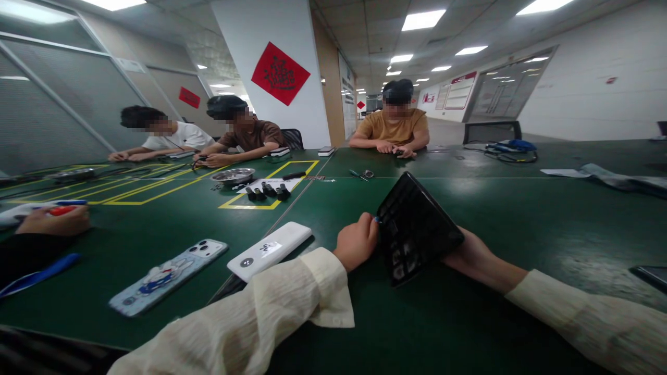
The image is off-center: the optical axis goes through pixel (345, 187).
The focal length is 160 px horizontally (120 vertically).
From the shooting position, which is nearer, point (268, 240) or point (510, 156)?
point (268, 240)

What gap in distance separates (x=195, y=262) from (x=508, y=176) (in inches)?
40.09

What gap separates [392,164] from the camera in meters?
0.848

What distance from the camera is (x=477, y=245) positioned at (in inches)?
9.53

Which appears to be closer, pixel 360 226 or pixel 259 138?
pixel 360 226

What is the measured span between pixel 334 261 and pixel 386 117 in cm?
137.1

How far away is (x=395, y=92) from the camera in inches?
40.57

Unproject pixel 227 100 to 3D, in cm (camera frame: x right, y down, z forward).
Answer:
(-74.4, -72.5, 102.2)

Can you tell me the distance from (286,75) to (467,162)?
118.19 inches

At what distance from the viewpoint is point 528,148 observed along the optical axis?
90.4 cm

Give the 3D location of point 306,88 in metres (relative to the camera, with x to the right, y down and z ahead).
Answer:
(-0.610, -2.042, 2.525)

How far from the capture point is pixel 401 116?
1.135m

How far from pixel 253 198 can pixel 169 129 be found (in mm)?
2018

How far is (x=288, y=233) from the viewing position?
343 millimetres

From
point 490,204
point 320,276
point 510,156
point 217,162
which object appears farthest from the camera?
point 217,162

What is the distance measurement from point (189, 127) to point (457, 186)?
233.9 centimetres

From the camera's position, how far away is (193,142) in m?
1.594

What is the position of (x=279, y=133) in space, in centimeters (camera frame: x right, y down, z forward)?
(-50.7, -54.1, 124.5)

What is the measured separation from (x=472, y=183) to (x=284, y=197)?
677mm

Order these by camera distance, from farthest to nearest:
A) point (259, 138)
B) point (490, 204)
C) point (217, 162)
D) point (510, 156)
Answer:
point (259, 138) → point (217, 162) → point (510, 156) → point (490, 204)

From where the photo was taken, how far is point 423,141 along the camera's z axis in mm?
1077

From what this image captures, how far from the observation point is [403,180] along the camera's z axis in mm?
350
